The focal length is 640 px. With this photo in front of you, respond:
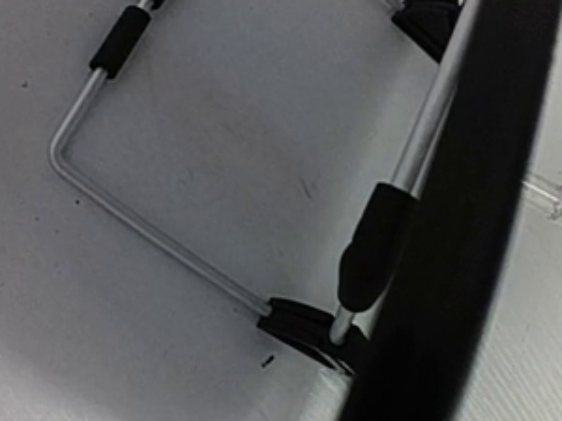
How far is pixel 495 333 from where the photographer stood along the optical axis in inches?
11.81

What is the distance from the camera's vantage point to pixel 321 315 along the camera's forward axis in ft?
0.772

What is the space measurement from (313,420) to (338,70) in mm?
145

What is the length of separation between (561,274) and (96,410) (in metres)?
0.257

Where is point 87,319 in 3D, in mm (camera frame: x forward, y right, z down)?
(203, -64, 36)

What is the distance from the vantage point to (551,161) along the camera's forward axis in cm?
33.9

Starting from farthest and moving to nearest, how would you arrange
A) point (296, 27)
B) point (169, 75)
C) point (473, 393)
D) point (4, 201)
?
point (473, 393), point (296, 27), point (169, 75), point (4, 201)

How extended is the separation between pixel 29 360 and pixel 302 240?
0.368 feet

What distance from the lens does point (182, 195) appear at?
225 millimetres

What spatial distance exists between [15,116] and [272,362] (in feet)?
0.417

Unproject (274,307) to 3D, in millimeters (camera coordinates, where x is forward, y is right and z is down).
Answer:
(234, -3, 36)

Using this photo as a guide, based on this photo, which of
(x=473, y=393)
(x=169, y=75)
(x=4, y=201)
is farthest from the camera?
(x=473, y=393)

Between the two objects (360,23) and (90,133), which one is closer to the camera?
(90,133)

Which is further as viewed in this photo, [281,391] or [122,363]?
[281,391]

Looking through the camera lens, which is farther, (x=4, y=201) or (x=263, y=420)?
(x=263, y=420)

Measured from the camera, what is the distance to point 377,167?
27.0 centimetres

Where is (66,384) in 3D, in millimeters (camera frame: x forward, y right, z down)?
(197, -71, 57)

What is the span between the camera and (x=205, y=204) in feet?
0.751

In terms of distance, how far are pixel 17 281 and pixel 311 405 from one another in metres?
0.120

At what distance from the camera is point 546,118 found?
0.341 metres

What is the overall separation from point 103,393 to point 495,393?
192 mm

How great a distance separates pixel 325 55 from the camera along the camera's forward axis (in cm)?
26.4

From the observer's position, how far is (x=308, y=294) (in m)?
0.246
